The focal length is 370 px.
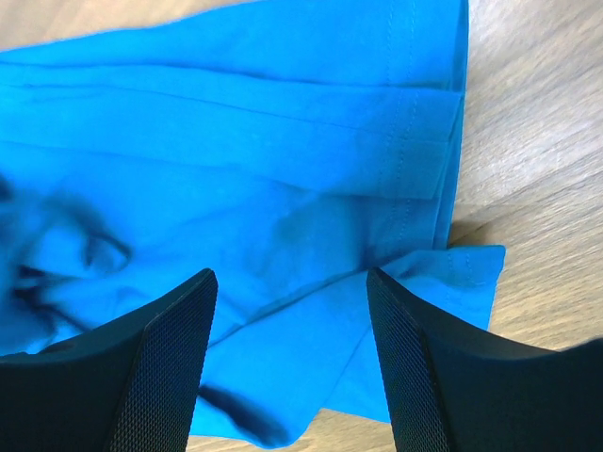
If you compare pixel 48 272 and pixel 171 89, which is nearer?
pixel 171 89

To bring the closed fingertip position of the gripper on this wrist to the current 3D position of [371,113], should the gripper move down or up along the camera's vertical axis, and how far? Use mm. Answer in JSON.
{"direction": "up", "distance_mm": 65}

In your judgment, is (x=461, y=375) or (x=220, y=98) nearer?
(x=461, y=375)

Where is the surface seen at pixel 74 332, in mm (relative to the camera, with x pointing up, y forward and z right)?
(-69, 246, -152)

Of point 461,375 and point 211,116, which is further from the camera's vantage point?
point 211,116

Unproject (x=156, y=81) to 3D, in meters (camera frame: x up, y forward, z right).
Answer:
(0.067, 0.168, -0.067)

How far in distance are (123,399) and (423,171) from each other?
0.422 ft

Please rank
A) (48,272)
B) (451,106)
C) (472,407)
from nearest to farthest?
(472,407), (451,106), (48,272)

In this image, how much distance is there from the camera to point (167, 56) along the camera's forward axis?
164mm

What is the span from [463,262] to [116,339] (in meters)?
0.13

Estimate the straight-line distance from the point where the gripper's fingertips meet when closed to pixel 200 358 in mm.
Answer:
45

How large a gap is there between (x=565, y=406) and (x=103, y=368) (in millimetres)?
72

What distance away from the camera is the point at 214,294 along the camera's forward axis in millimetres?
149

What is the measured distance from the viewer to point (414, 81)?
5.64 inches

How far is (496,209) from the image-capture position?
153mm

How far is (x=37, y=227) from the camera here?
0.21 metres

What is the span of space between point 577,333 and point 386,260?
88 millimetres

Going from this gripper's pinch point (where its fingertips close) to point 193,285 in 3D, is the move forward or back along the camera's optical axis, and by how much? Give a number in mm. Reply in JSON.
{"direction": "back", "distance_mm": 24}

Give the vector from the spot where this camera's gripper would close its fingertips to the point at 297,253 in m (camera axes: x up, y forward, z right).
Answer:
(0.007, 0.034, 0.002)

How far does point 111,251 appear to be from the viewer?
213 millimetres

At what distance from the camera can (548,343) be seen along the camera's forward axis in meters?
0.17

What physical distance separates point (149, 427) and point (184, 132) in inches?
5.04

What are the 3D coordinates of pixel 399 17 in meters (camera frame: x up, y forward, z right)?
(0.079, 0.137, 0.036)

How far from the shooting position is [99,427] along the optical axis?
6.8 centimetres

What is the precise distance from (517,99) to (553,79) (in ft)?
0.04

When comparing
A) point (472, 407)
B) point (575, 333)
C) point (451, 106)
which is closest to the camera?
point (472, 407)

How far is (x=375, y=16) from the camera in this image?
0.457ft
